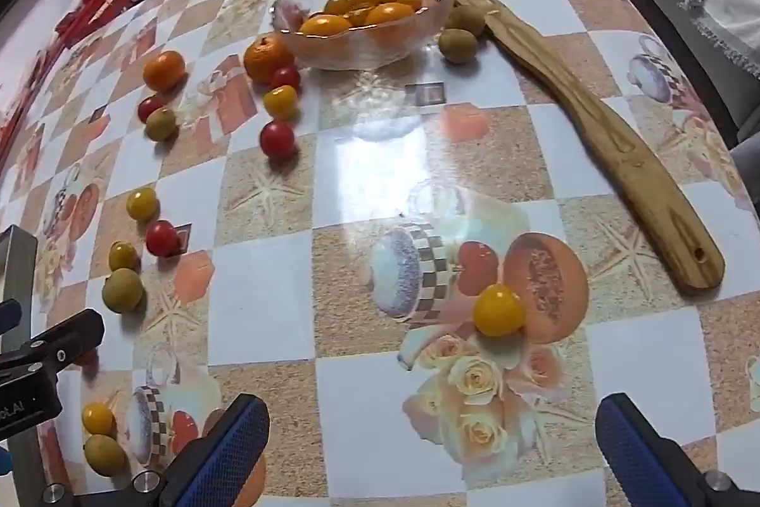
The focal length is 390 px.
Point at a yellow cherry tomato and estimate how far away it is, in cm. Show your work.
Location: (498, 313)
Edge pixels: (498, 284), (498, 336)
Size in the image = 336 − 284 = 52 px
Real size ≈ 2.2 cm
Distance = focal length × real size ÷ size in the image = 390 × 2.2 ÷ 52 = 16.5 cm
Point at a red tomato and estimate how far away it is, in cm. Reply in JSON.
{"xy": [276, 135], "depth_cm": 19.2}
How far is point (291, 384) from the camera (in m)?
0.17
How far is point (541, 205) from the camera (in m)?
0.19
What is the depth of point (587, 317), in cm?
16.9
